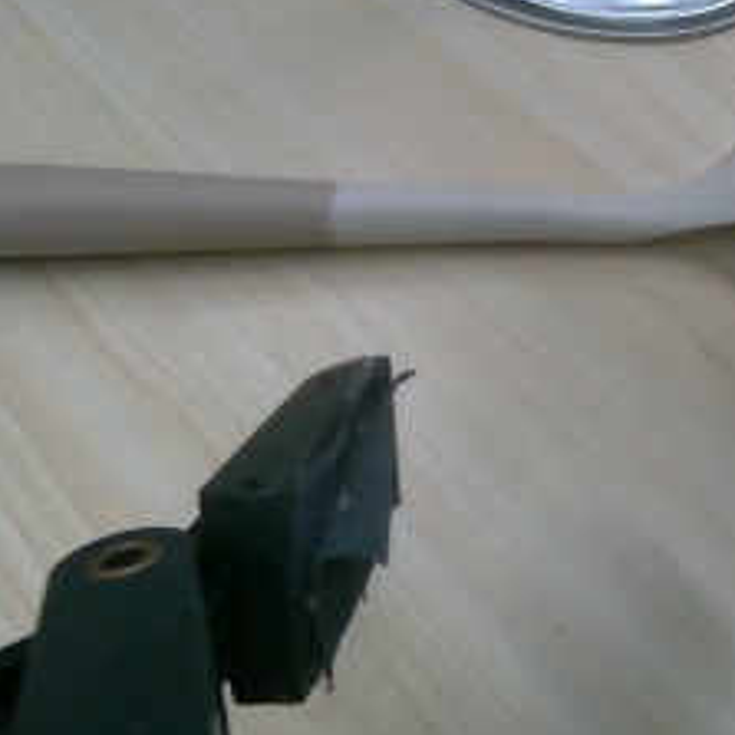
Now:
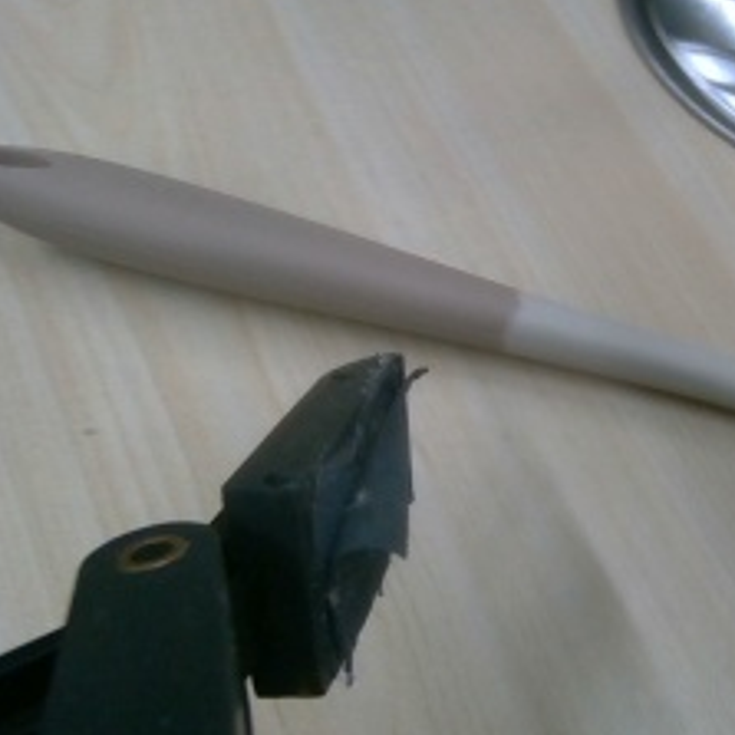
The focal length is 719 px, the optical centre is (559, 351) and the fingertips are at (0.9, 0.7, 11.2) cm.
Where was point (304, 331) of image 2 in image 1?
[124, 278]
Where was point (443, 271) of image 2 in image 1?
[252, 184]
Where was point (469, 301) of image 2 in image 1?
[288, 206]
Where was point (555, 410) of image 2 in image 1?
[407, 288]
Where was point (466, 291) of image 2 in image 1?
[281, 197]
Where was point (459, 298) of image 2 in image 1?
[277, 205]
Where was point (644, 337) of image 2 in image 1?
[475, 197]
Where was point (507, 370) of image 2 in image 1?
[346, 263]
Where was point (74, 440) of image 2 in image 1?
out of view
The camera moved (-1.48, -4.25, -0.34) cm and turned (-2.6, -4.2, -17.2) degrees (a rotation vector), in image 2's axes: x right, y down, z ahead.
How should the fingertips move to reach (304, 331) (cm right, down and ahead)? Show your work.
In image 1: (124, 278)
Lens distortion: small
With the camera's turn undone = (124, 278) rotated by (2.6, 4.2, 17.2) degrees = (233, 134)
Disparity in y = 134 - 331 = -197 px
Pixels from centre = 134 - 351 = -217 px
Depth = (focal length * move down - pixels from centre * move ahead) / disparity = (719 * (-4.25) - (-217) * (-0.34)) / (-197) = (-3055.75 - 73.78) / (-197) = -3129.53 / (-197) = 15.9 cm
Right of the camera = (x - centre x) * depth / focal length = (304 - 559) * 15.9 / 719 = -5.6 cm
Down from the camera = (y - centre y) * depth / focal length = (331 - 351) * 15.9 / 719 = -0.4 cm
Offset = (right, down, depth) - fingertips = (-5.6, -0.4, 15.9) - (0.9, 0.7, 11.2) = (-6.5, -1.1, 4.7) cm
Would the fingertips close on that exact spot? no
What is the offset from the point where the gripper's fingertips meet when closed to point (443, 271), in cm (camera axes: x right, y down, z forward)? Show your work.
In image 1: (252, 184)
Lens distortion: small
With the camera's turn undone = (252, 184) rotated by (2.6, 4.2, 17.2) degrees = (374, 79)
Disparity in y = 79 - 271 = -192 px
Pixels from centre = 79 - 351 = -272 px
Depth = (focal length * move down - pixels from centre * move ahead) / disparity = (719 * (-4.25) - (-272) * (-0.34)) / (-192) = (-3055.75 - 92.48) / (-192) = -3148.23 / (-192) = 16.4 cm
Right of the camera = (x - centre x) * depth / focal length = (443 - 559) * 16.4 / 719 = -2.6 cm
Down from the camera = (y - centre y) * depth / focal length = (271 - 351) * 16.4 / 719 = -1.8 cm
Offset = (right, down, depth) - fingertips = (-2.6, -1.8, 16.4) - (0.9, 0.7, 11.2) = (-3.5, -2.5, 5.2) cm
Would the fingertips close on that exact spot? no
